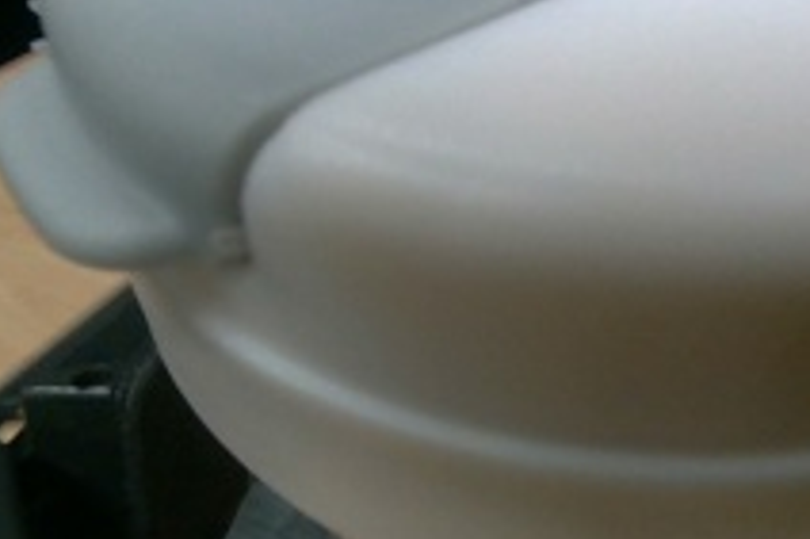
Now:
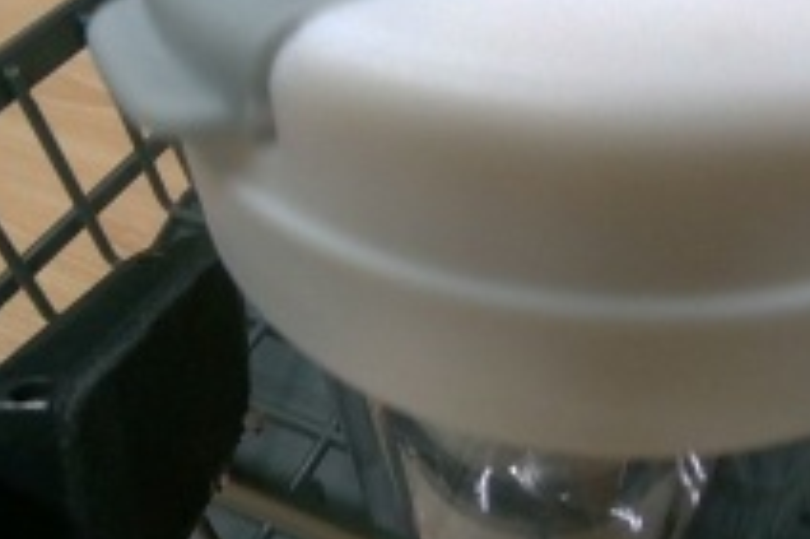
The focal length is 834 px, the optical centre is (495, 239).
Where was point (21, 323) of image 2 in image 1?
hidden
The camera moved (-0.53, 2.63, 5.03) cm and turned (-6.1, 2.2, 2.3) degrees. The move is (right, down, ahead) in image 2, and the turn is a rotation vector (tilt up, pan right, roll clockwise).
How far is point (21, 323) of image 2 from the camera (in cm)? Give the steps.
Match in image 1: hidden, so can't triangulate
Depth by eye ≈ 24.0 cm
